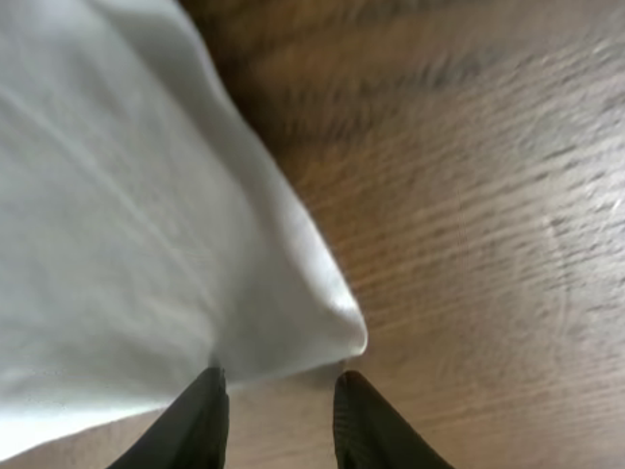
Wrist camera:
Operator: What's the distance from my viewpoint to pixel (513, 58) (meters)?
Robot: 0.064 m
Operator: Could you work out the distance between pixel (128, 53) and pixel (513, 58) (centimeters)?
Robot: 5.7 cm
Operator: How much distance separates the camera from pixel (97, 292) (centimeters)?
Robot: 9.2 cm
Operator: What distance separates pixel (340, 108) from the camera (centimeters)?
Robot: 6.9 cm
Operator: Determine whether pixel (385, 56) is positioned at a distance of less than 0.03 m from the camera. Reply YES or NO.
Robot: NO
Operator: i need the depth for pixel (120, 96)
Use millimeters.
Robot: 69 mm
